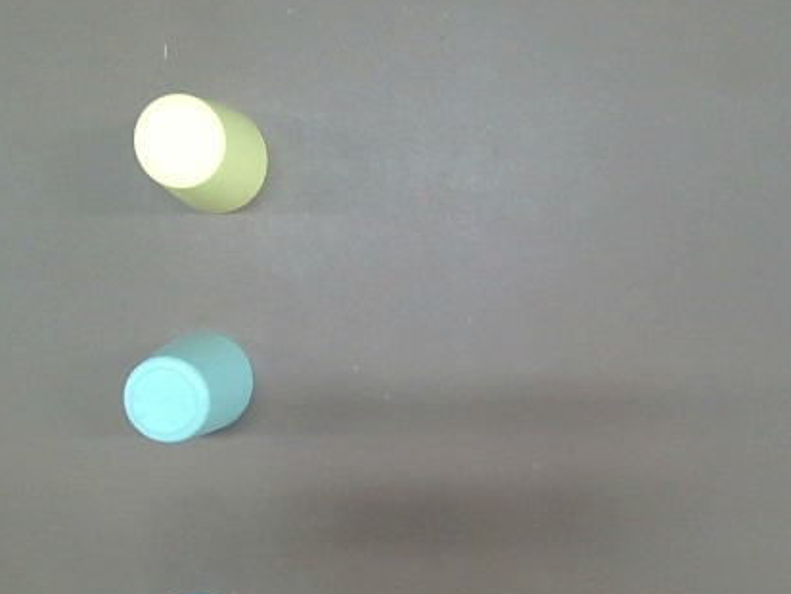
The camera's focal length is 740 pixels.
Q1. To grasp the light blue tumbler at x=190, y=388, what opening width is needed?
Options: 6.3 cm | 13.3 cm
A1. 6.3 cm

